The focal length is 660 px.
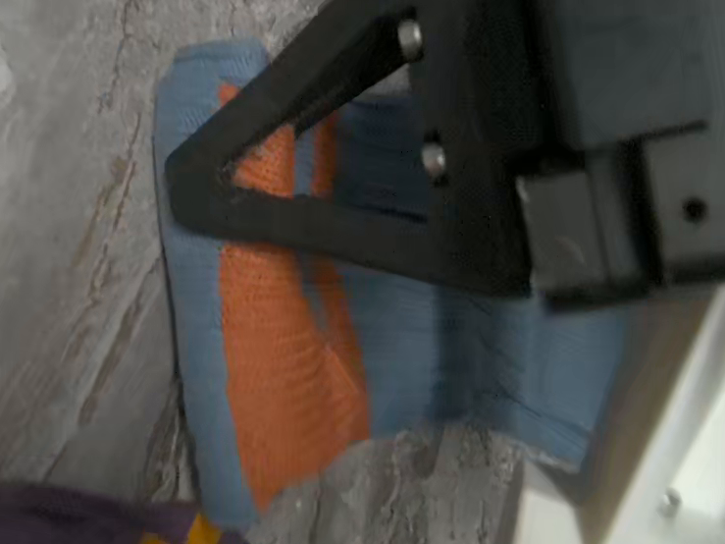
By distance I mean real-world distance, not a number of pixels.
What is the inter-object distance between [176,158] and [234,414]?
5.4cm

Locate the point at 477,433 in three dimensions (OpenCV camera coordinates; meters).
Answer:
(0.038, 0.053, 0.244)

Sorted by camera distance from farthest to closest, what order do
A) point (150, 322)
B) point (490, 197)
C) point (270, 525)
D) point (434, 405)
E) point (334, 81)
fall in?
point (434, 405), point (270, 525), point (150, 322), point (334, 81), point (490, 197)

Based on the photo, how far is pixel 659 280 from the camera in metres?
0.091

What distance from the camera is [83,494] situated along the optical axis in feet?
0.467

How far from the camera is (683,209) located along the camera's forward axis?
0.089 metres

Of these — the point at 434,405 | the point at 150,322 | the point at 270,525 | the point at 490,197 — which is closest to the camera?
the point at 490,197

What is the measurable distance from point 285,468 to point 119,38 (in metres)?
0.103

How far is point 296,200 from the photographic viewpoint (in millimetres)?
134

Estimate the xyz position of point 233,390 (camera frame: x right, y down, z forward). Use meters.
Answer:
(-0.029, 0.024, 0.142)

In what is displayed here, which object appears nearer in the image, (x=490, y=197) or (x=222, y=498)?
(x=490, y=197)

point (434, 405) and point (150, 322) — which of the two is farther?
point (434, 405)

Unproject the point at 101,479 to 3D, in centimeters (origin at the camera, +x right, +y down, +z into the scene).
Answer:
(-6.1, 4.5, 14.8)

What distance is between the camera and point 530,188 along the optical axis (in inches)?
3.72

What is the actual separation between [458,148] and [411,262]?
0.021 metres

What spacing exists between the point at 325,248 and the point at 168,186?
4.0cm

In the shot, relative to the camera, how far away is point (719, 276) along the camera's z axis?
0.289 ft

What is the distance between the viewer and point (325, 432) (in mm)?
159

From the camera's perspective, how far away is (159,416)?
0.158 metres

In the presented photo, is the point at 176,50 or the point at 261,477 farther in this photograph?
the point at 176,50

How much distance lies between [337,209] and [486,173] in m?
0.030

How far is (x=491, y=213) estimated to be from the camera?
0.373 ft

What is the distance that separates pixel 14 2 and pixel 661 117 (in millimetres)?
129
